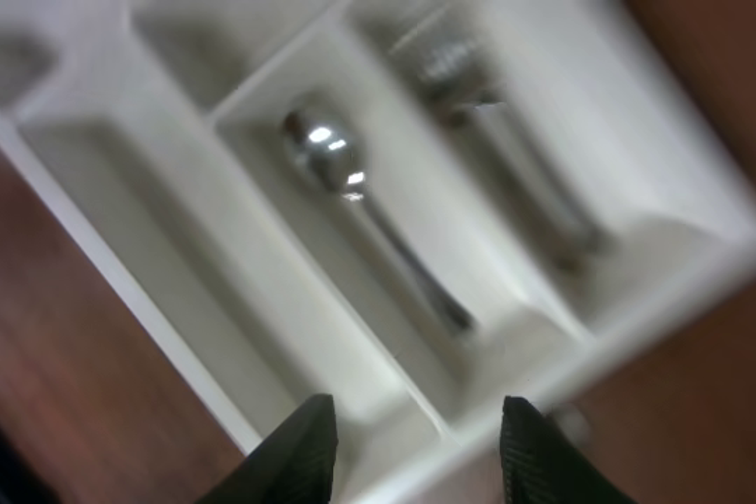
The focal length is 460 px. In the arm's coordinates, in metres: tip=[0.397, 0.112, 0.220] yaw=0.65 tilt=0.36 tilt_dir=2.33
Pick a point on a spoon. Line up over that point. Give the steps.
Spoon: at (319, 137)
Spot straight below the gripper: (428, 275)
Offset right in the image: about -0.078 m
Offset up in the image: about 0.097 m
Image right, in the arm's axes = (cos(yaw), sin(yaw)) = (cos(0.65), sin(0.65)) = (0.796, 0.605)
Image up, in the arm's axes = (-sin(yaw), cos(yaw)) = (-0.605, 0.796)
Move = offset right * image right + offset up * image up = -0.078 * (0.796, 0.605) + 0.097 * (-0.605, 0.796) = (-0.121, 0.030) m
New position = tip + move = (0.397, 0.112) + (-0.121, 0.030) = (0.276, 0.142) m
Length of the move = sqrt((-0.121)^2 + 0.030^2) = 0.125 m
Lined up before the move (within 0.02 m)? 0.125 >= 0.02, so no
